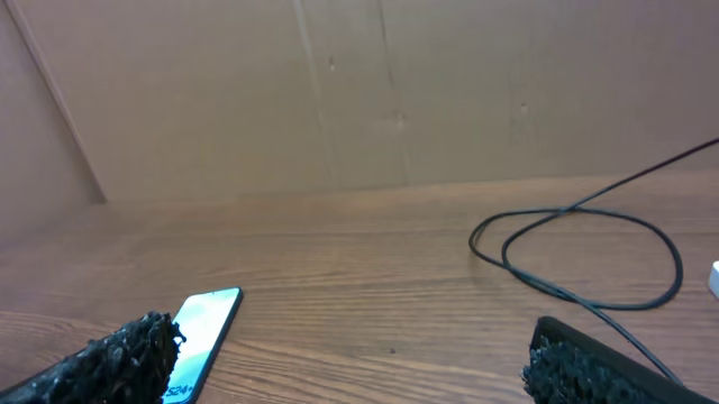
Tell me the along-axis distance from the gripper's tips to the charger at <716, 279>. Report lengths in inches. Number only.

7.2

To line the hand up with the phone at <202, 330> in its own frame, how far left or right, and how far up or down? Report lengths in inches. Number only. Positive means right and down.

-6.7, 8.8

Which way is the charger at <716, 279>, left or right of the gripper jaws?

right

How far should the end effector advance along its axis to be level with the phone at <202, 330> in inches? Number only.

9.0

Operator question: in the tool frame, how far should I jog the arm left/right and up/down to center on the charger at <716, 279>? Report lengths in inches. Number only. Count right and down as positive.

12.0, 4.6

